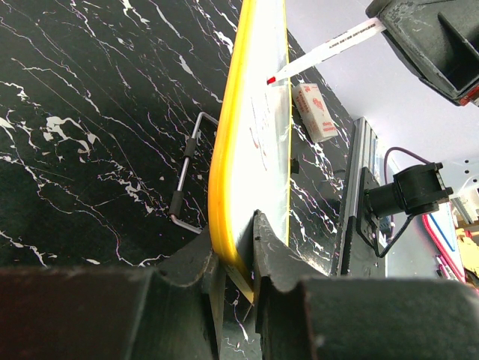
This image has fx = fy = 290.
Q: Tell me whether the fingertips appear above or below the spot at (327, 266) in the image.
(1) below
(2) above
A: (2) above
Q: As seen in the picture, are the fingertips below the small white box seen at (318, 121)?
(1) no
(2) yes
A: (2) yes
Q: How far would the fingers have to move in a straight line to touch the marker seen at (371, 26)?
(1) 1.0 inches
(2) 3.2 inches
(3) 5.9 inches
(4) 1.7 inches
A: (3) 5.9 inches
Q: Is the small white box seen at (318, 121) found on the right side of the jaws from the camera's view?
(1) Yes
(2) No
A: (1) Yes
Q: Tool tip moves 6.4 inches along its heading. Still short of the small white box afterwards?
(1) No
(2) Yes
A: (2) Yes
